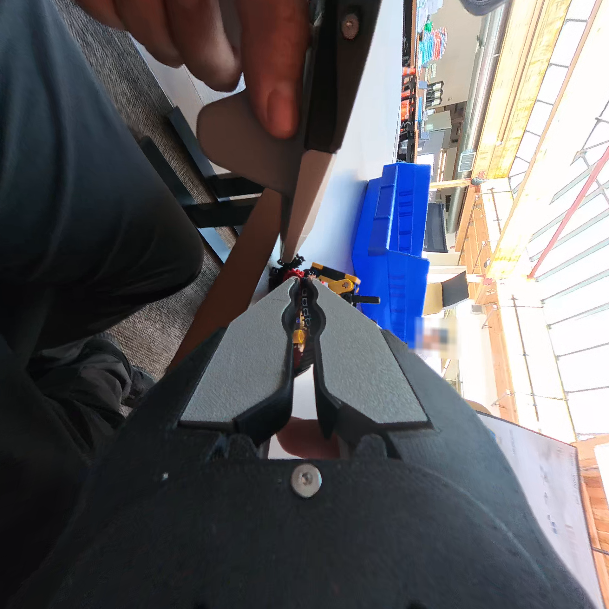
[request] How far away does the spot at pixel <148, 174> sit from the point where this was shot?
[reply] About 27.5 cm
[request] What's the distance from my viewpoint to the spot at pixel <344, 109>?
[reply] About 9.7 cm
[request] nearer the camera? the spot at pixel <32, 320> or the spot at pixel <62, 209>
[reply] The spot at pixel <62, 209>
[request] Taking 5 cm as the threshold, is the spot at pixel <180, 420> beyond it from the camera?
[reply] Yes
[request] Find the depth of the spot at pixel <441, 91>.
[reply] About 475.0 cm
